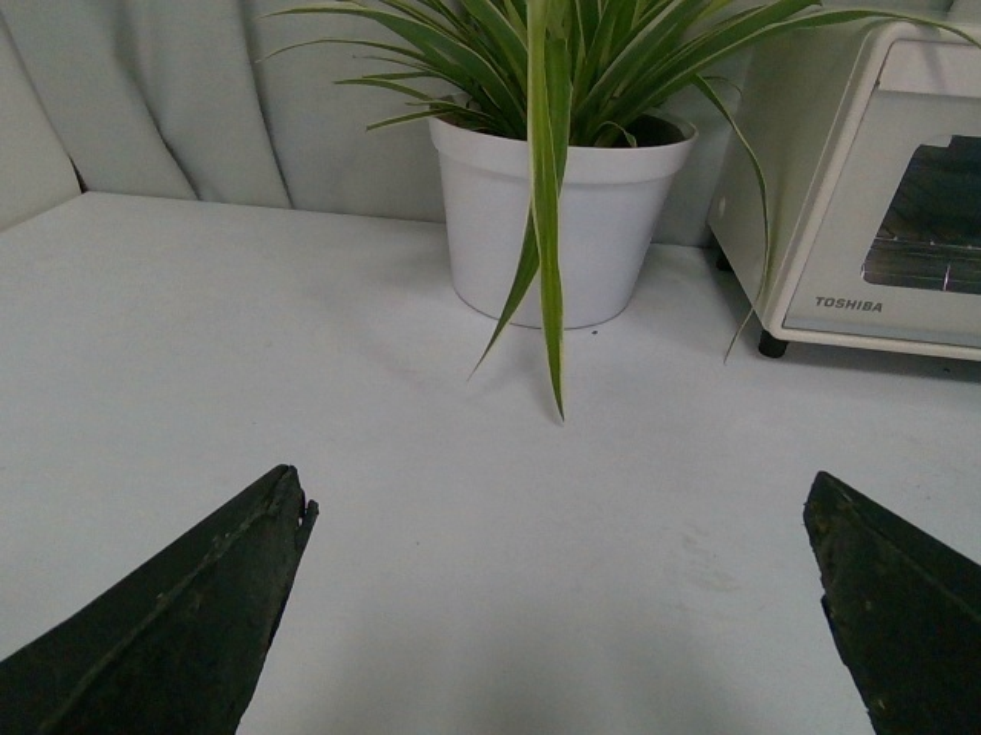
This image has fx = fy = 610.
<question>Determine the lateral and vertical displacement of the end effector required to align it with the oven at (x=859, y=170) in the gripper's frame.
1) 18 cm to the right and 0 cm up
2) 18 cm to the left and 0 cm up</question>
<answer>1)</answer>
<question>Forward gap along the gripper's pointing direction between gripper tips and the oven at (x=859, y=170)?
1) 25 cm
2) 16 cm</question>
<answer>1)</answer>
